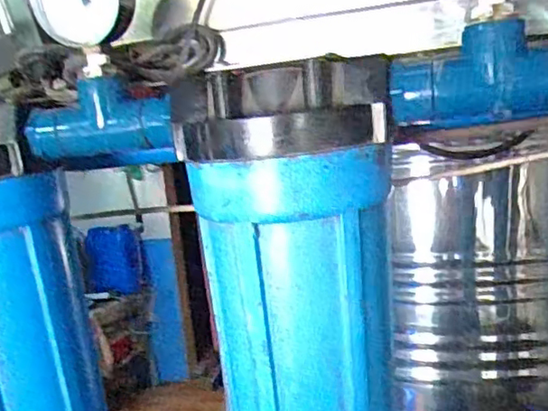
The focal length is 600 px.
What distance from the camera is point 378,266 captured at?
1.220 ft

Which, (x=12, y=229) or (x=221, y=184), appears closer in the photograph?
(x=221, y=184)

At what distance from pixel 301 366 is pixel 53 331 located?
209 millimetres

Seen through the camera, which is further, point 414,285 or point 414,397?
point 414,397

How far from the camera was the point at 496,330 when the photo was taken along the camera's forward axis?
3.969ft

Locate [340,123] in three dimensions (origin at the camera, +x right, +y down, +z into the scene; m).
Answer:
(0.039, -0.046, 0.356)

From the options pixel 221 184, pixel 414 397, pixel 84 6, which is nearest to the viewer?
pixel 221 184

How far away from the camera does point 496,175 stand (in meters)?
1.222

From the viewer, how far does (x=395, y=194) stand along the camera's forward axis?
3.915 ft

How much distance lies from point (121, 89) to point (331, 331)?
8.62 inches

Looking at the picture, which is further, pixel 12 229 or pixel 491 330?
pixel 491 330

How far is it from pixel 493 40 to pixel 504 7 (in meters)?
0.016

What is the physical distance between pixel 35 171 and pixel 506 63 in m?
0.314

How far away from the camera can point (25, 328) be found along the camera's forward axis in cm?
44.7

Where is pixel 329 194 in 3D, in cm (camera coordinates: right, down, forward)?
(3.0, -0.5, 33.2)

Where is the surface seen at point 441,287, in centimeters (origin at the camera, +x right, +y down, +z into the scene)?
(34.2, 17.1, 121.9)

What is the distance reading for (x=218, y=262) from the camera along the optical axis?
0.383 meters

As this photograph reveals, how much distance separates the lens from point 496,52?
1.104 ft

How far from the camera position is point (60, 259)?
470 millimetres

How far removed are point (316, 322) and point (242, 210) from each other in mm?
80

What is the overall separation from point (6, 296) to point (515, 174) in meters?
1.018

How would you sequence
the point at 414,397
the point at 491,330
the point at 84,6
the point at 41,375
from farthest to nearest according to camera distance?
the point at 414,397 → the point at 491,330 → the point at 41,375 → the point at 84,6

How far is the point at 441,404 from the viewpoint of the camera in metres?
1.221
